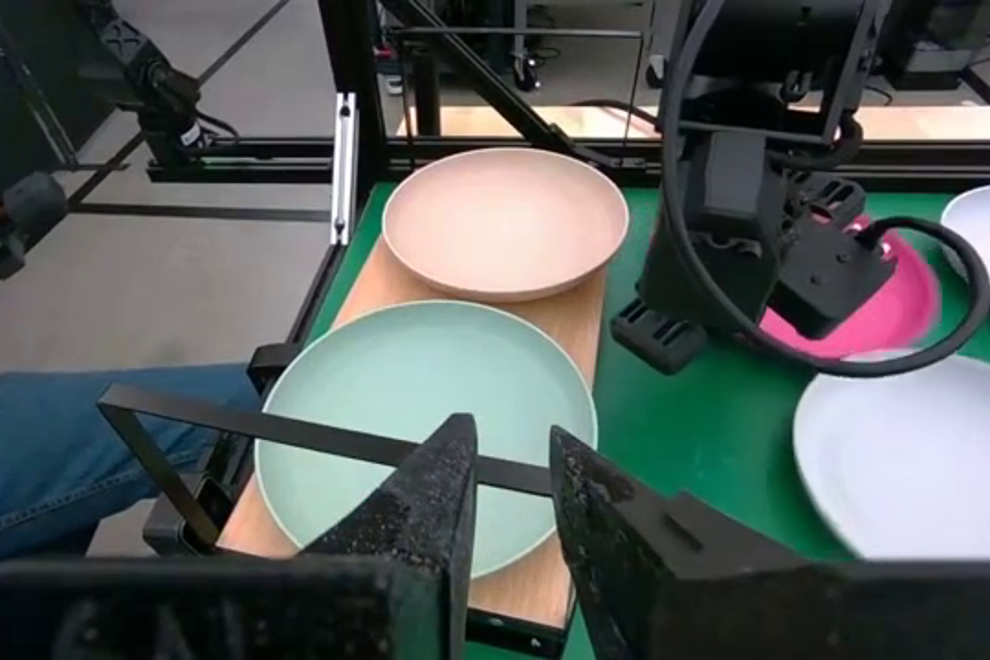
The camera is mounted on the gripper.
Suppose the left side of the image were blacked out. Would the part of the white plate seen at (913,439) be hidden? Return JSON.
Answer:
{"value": "no"}
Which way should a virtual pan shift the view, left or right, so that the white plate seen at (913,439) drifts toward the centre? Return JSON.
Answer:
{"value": "right"}
